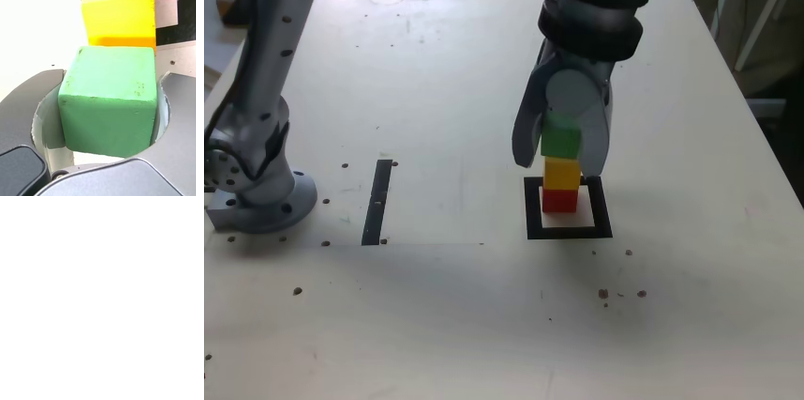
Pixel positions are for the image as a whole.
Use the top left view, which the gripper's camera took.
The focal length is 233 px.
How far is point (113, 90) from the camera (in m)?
0.095
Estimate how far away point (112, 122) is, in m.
0.097
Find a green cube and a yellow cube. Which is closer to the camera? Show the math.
Green cube: pixel (109, 99), depth: about 9.2 cm
Yellow cube: pixel (120, 13), depth: about 12.7 cm
Comparison: 9.2 < 12.7
Closer: green cube
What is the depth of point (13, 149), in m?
0.073
